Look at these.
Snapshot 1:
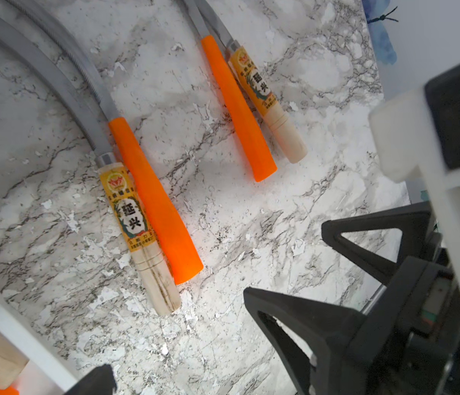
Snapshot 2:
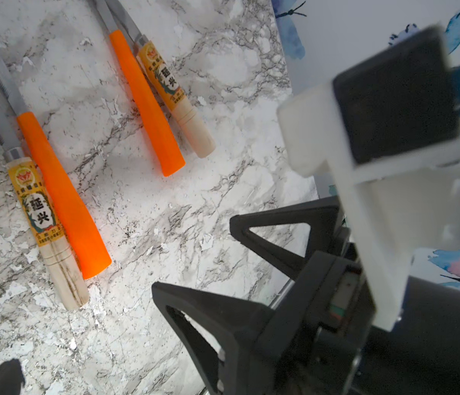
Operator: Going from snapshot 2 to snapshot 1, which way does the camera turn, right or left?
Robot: left
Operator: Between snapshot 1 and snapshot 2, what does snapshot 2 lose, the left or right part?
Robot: left
